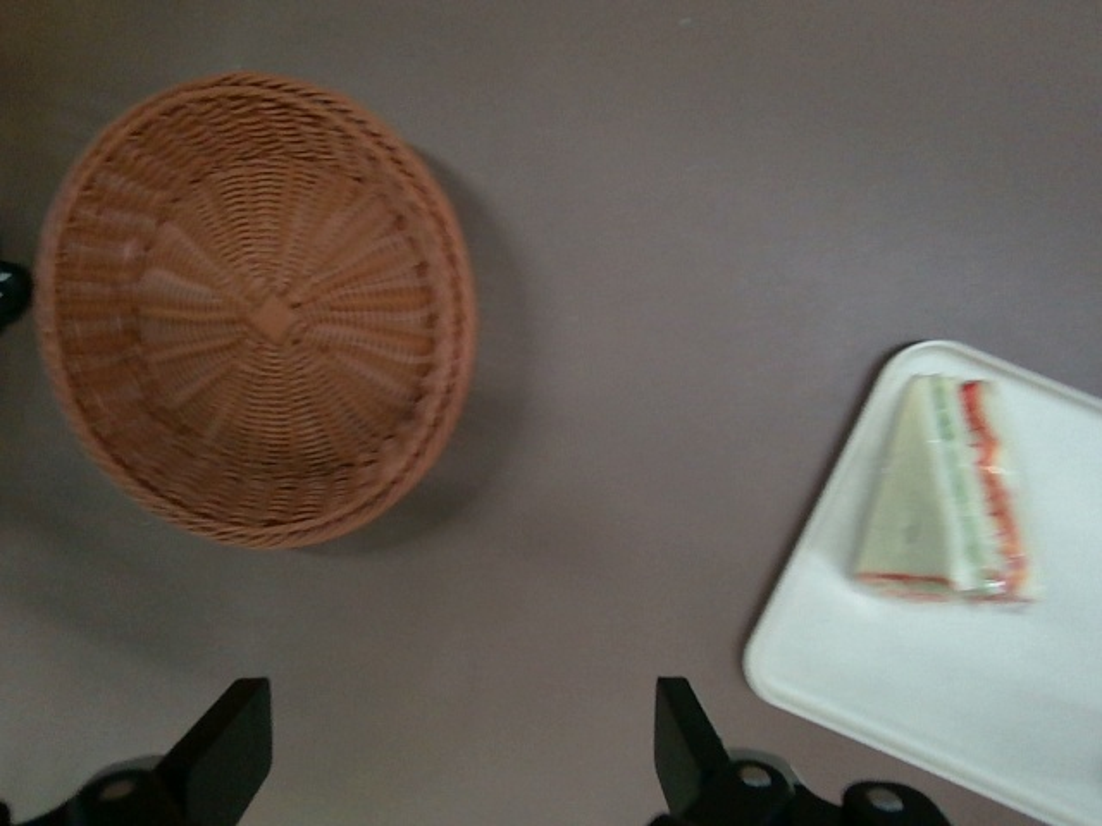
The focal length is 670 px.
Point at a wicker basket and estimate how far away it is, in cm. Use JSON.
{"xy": [259, 291], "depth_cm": 46.2}
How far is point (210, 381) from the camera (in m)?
0.470
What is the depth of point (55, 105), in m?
0.476
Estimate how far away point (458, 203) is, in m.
0.449
